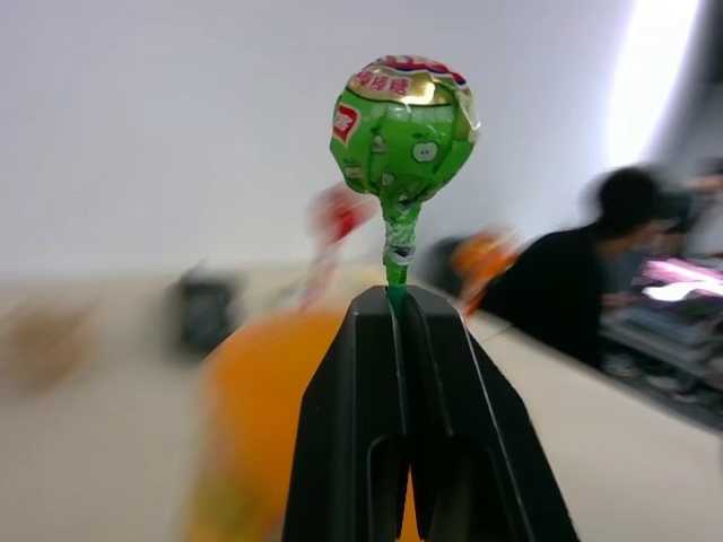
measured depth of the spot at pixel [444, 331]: 0.074 meters
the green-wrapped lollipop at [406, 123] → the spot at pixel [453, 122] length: 0.011 meters
